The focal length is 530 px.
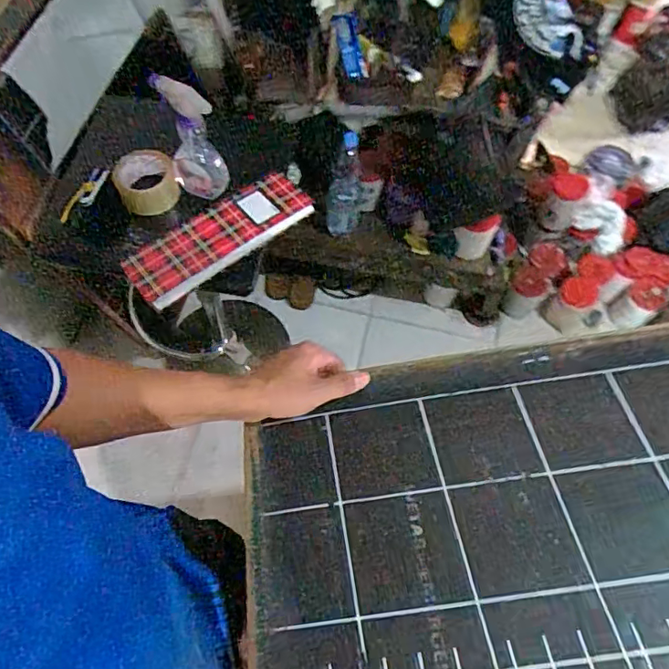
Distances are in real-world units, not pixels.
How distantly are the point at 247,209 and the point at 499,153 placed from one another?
798mm

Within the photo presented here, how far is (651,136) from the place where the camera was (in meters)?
2.103

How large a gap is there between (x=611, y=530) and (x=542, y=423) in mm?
112

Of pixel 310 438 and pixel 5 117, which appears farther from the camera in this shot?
pixel 5 117

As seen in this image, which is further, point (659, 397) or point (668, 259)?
point (668, 259)

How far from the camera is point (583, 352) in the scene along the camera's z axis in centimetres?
59.0

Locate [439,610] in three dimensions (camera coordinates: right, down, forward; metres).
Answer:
(0.087, 0.229, 0.444)

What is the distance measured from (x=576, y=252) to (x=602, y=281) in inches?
5.42

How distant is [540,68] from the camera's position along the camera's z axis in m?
1.115

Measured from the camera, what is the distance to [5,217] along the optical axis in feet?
3.597

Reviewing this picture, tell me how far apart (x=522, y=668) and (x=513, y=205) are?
1.388 metres

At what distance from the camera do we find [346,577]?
1.525 feet

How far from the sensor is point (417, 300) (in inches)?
67.51

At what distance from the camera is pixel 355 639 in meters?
0.432

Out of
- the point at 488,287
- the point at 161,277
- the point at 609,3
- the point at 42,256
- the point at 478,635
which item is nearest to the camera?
the point at 478,635

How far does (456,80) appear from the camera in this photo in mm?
1157

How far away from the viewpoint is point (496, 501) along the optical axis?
503mm

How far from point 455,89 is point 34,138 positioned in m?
0.904

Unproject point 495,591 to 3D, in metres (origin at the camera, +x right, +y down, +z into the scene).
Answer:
(0.135, 0.217, 0.454)

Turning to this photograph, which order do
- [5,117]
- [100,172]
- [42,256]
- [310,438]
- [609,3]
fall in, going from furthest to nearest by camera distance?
[609,3], [42,256], [5,117], [100,172], [310,438]

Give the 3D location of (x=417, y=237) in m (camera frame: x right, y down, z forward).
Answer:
(0.241, -0.282, 1.577)

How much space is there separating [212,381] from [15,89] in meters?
0.929

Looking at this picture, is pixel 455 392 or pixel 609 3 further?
pixel 609 3
